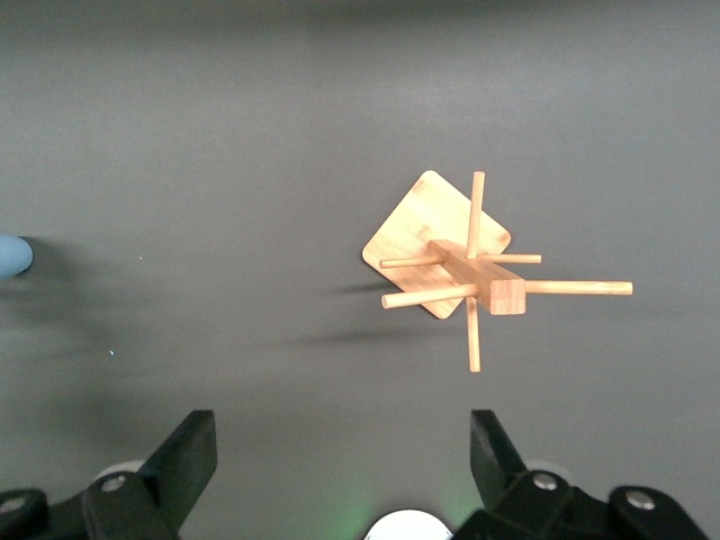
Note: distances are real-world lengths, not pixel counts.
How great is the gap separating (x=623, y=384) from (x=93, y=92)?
893 mm

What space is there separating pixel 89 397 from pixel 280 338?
319 mm

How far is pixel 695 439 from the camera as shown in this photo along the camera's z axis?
0.67 m

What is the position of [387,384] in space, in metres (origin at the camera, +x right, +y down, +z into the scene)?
(0.038, 0.172, 0.666)

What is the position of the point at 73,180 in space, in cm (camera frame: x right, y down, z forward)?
(-42.2, -13.3, 63.0)

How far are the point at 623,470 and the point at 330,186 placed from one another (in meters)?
0.64

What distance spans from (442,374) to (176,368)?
409 mm

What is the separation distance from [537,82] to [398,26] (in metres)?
0.21

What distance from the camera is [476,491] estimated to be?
2.257 feet

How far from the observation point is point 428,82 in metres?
0.61

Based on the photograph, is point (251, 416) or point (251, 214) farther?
point (251, 416)

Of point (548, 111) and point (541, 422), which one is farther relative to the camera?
point (541, 422)

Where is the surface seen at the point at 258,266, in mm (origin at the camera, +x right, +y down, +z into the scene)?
(-155, -8, 644)

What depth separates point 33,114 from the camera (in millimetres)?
618

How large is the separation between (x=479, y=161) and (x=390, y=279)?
0.693 feet

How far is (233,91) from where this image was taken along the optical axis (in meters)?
0.61

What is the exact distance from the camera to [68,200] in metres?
0.63

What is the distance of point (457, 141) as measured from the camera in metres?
0.62

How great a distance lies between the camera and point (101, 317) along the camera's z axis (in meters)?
0.66

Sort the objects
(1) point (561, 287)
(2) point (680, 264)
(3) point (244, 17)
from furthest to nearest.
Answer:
(2) point (680, 264)
(3) point (244, 17)
(1) point (561, 287)

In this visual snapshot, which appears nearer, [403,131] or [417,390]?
[403,131]

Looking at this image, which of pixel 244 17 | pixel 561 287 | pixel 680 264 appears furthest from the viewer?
pixel 680 264

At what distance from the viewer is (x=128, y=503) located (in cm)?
9.8
